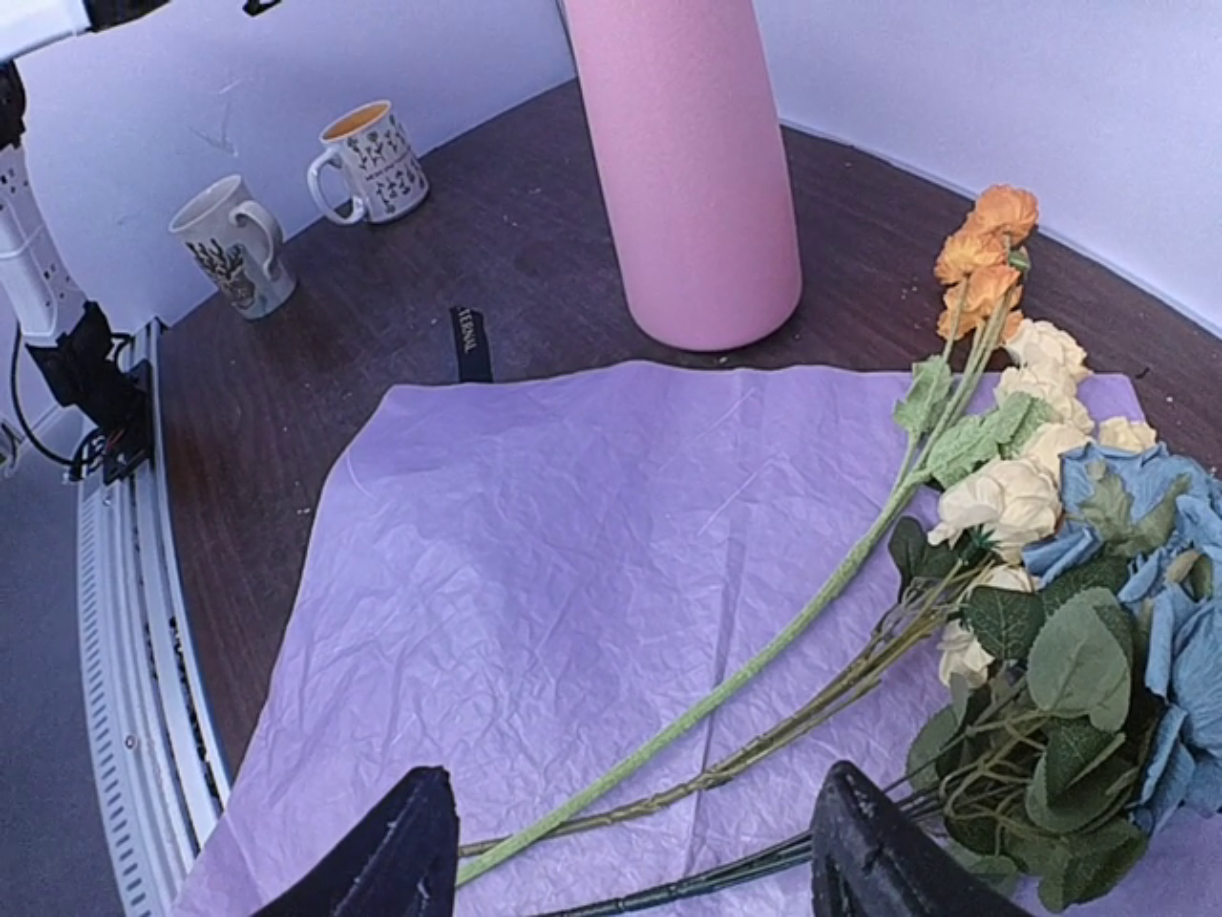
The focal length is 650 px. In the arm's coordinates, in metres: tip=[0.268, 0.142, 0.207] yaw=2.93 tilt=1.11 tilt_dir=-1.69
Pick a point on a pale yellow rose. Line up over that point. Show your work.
Pale yellow rose: pixel (1127, 434)
Spot straight below the gripper: (716, 862)
Offset right in the picture ≈ 0.238 m
Offset up in the picture ≈ 0.160 m
Picture right, in the arm's axes = (cos(yaw), sin(yaw)) = (cos(2.93), sin(2.93)) = (-0.978, 0.210)
Picture up, in the arm's axes = (-sin(yaw), cos(yaw)) = (-0.210, -0.978)
Move = offset right · picture right + offset up · picture up = 0.238 · (-0.978, 0.210) + 0.160 · (-0.210, -0.978) = (-0.266, -0.107) m
Target = tip + move = (0.268, 0.142) + (-0.266, -0.107) = (0.002, 0.035) m
Length of the move = √((-0.266)² + (-0.107)²) = 0.287 m
Already lined up (within 0.02 m)? 0.287 ≥ 0.02, so no
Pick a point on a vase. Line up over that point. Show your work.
Vase: pixel (673, 71)
Spot straight below the gripper: (716, 862)
Offset right in the picture ≈ 0.027 m, after correcting for the viewing angle (in raw pixels, the point is left of the landing spot)
Offset up in the picture ≈ 0.299 m
Picture right, in the arm's axes = (cos(yaw), sin(yaw)) = (cos(2.93), sin(2.93)) = (-0.978, 0.210)
Picture up, in the arm's axes = (-sin(yaw), cos(yaw)) = (-0.210, -0.978)
Move = offset right · picture right + offset up · picture up = 0.027 · (-0.978, 0.210) + 0.299 · (-0.210, -0.978) = (-0.089, -0.287) m
Target = tip + move = (0.268, 0.142) + (-0.089, -0.287) = (0.179, -0.145) m
Length of the move = √((-0.089)² + (-0.287)²) = 0.300 m
Already lined up (within 0.02 m)? 0.300 ≥ 0.02, so no
